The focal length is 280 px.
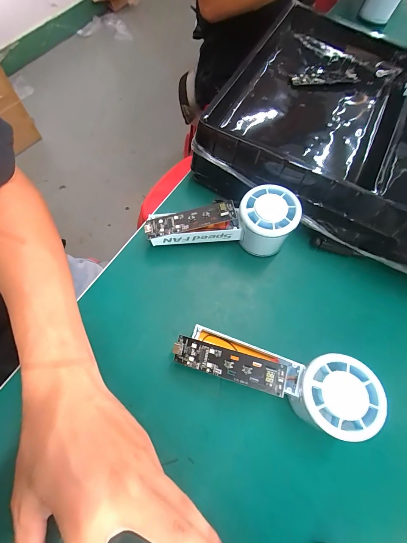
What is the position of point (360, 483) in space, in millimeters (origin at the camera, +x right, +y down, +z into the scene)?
(131, 177, 253)

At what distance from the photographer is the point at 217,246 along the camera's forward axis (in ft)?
0.998

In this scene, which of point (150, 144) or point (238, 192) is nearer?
point (238, 192)

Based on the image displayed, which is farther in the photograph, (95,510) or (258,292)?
(258,292)

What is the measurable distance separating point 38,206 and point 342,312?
1.122 ft

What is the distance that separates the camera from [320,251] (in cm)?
32.1

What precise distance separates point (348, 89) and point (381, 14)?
27.5 centimetres

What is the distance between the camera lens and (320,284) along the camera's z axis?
310 millimetres

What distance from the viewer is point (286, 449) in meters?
0.260

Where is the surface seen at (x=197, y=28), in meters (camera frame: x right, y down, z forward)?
(-0.016, -0.655, 0.708)

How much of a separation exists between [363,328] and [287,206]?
151 mm

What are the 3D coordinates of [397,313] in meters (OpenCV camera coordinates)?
(0.202, 0.043, 0.306)

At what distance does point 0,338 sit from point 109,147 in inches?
54.80

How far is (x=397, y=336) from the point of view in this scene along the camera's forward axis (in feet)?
0.988

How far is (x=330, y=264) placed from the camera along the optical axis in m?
0.314

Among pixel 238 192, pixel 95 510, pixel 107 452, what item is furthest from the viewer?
pixel 238 192

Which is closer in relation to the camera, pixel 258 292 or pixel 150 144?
pixel 258 292

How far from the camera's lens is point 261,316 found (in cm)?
29.9

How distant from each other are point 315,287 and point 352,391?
11.7 cm

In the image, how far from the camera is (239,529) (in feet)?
0.781

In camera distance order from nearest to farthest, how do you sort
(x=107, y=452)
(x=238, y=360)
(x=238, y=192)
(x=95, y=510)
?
(x=95, y=510)
(x=107, y=452)
(x=238, y=360)
(x=238, y=192)

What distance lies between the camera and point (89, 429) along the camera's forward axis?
20.1cm

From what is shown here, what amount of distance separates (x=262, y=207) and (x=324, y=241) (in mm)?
93
